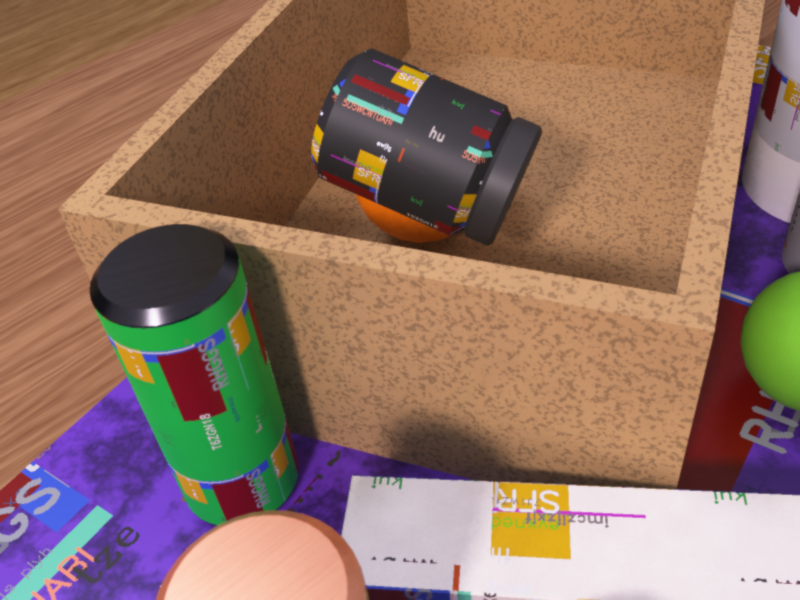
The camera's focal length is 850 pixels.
**Question:** Which of these two is further from the camera: the jar seen at 422,146, pixel 796,62? Tell me briefly.
**Answer:** Pixel 796,62 is more distant.

**Question:** I want to know how far the can seen at 198,367 is from the jar seen at 422,146. Report lengths in cm. Tell me briefly.
**Answer:** Looks like 14.2 cm.

**Question:** which is nearer, pixel 303,207 or the can seen at 198,367
Tell me briefly.
**Answer:** The nearer one is the can seen at 198,367.

**Question:** Tell me how far into the scene pixel 795,599 sits, measured from the camera. Report lengths in cm. Tell me briefly.
**Answer:** 29.3 cm or so.

**Question:** What's farther from the viewpoint: pixel 781,561 or pixel 44,27? Tell me briefly.
**Answer:** I think pixel 44,27.

**Question:** How far back from the lens is pixel 456,497 in cm? Tell me briefly.
**Answer:** Roughly 33.4 cm.

**Question:** What's the depth of pixel 484,305 in this frame in cm? Tell me briefly.
**Answer:** Roughly 30.3 cm from the viewpoint.

